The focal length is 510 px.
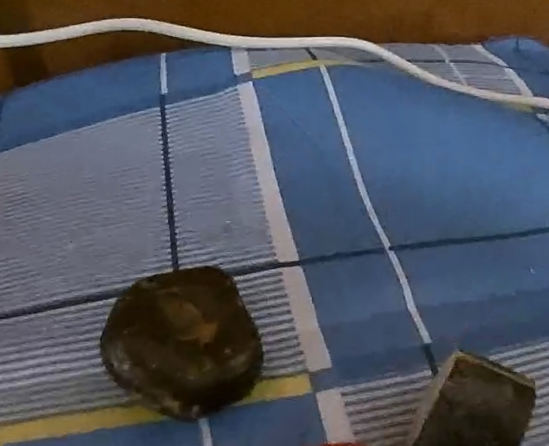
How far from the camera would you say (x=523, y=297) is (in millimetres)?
176

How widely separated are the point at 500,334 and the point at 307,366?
0.071 meters

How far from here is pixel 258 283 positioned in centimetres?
17.9

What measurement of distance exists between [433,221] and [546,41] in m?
0.257

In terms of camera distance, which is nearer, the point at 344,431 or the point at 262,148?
the point at 344,431

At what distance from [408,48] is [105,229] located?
22.3 centimetres

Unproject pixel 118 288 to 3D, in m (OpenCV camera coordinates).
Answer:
(-0.057, 0.022, 0.177)

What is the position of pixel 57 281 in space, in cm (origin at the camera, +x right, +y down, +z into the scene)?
(-8.3, 1.8, 18.0)

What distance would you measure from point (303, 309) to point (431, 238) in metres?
0.062

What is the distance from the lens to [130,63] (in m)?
0.269

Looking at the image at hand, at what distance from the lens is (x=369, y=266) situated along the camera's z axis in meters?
0.185

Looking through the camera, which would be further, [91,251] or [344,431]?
[91,251]

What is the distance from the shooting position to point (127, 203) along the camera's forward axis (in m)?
0.207

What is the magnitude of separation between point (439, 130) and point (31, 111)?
211 mm

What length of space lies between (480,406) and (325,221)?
0.103 metres

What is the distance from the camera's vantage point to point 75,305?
0.565ft

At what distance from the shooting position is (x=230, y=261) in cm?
18.7

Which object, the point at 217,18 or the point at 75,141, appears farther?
the point at 217,18

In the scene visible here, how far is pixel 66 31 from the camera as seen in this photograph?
8.90 inches

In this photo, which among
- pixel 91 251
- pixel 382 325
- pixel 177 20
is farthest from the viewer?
pixel 177 20

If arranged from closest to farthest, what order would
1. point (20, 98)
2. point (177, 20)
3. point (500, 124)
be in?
point (500, 124) < point (20, 98) < point (177, 20)

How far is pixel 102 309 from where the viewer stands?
0.171 meters

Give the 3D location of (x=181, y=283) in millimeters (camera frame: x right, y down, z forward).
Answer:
(-28, 17, 150)
